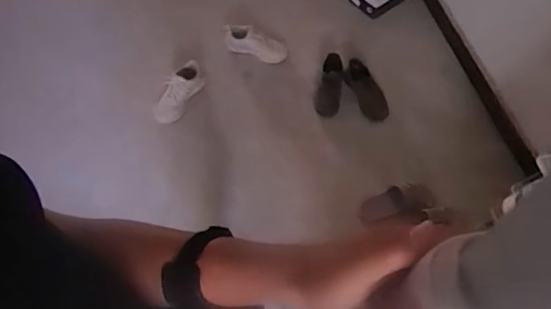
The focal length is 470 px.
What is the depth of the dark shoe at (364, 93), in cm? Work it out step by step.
Edges: (349, 59), (382, 121)
Actual span across the view ≈ 27.4 cm
Apparent span = √((382 − 349)² + (121 − 59)²) = 70 px
Distance from the camera = focal length × actual span ÷ apparent span = 470 × 27.4 ÷ 70 = 184.0 cm
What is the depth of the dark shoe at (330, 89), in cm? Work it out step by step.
Edges: (332, 52), (325, 117)
Actual span across the view ≈ 26.1 cm
Apparent span = √((332 − 325)² + (117 − 52)²) = 65 px
Distance from the camera = focal length × actual span ÷ apparent span = 470 × 26.1 ÷ 65 = 188.7 cm
